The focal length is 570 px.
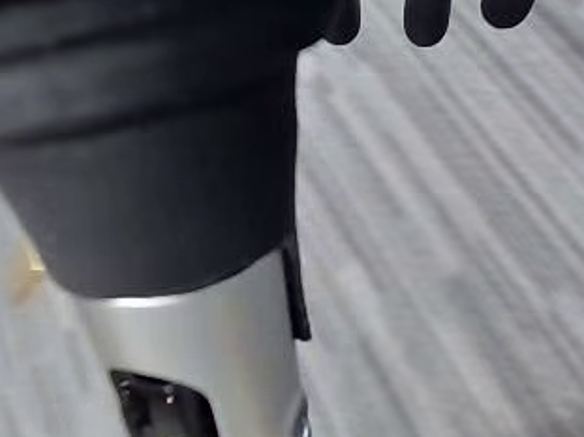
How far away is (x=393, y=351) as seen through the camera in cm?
67.4

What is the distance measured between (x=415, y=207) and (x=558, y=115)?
19.7 cm

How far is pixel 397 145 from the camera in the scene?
2.373 feet

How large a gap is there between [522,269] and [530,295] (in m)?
0.029

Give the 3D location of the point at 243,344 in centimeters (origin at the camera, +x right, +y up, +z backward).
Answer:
(-0.5, -1.3, -6.2)

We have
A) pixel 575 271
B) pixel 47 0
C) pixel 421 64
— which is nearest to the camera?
pixel 47 0

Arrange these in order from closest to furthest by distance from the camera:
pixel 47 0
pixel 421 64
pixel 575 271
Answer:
pixel 47 0 < pixel 575 271 < pixel 421 64

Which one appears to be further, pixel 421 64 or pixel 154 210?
pixel 421 64

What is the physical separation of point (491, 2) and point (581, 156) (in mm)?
499

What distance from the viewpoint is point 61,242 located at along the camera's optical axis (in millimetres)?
53

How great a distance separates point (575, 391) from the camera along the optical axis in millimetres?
552

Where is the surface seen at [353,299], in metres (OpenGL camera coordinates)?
(0.082, -0.100, -0.722)

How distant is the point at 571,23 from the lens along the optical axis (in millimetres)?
614

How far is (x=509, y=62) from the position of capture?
25.55 inches

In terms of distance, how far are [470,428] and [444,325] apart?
4.37 inches

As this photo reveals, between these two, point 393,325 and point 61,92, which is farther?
point 393,325

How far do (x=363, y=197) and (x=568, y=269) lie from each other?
0.883 ft

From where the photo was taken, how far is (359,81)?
77.6cm

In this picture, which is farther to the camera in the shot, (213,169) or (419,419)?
(419,419)

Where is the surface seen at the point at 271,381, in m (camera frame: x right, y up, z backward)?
(-0.002, -0.019, -0.068)

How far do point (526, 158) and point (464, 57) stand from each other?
15.9 cm

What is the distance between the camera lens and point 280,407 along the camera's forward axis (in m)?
0.071

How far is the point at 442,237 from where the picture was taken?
662 millimetres
